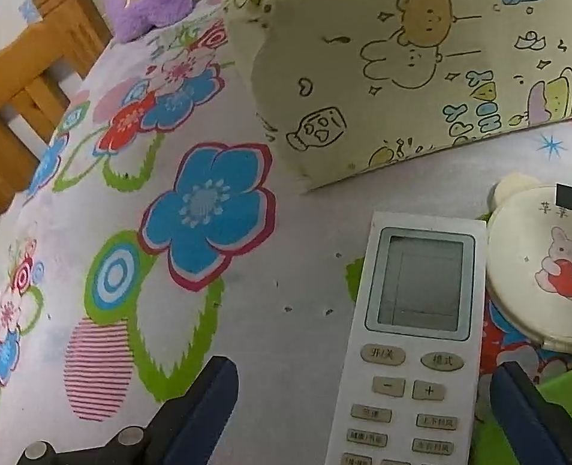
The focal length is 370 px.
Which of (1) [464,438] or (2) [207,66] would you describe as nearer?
(1) [464,438]

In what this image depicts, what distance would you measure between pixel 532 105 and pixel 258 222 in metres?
0.144

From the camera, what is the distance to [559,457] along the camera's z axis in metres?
0.051

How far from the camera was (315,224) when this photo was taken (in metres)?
0.167

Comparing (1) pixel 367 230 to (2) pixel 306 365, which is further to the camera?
(1) pixel 367 230

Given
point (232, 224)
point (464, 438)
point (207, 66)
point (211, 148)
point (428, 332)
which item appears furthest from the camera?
point (207, 66)

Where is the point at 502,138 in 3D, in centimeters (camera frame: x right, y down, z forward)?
(10.8, -5.1, 16.0)

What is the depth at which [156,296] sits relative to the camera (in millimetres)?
175

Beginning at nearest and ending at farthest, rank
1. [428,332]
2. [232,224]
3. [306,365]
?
1. [428,332]
2. [306,365]
3. [232,224]

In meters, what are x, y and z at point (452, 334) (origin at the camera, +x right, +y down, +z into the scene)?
(0.052, 0.033, 0.105)

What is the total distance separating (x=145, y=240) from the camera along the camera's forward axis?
0.199m

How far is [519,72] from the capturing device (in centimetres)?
12.2

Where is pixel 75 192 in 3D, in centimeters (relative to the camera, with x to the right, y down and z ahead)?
(-16.8, -3.4, 25.6)

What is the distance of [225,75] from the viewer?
0.885 ft

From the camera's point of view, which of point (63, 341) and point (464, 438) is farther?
point (63, 341)

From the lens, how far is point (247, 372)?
14.0 cm

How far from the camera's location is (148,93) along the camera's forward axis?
0.300 meters

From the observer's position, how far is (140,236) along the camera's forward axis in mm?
202

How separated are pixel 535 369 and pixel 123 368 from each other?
181 mm

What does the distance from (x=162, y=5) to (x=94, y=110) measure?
0.167 metres

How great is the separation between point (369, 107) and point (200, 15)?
359mm

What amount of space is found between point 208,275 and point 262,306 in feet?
0.110

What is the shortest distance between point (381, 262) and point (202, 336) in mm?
84
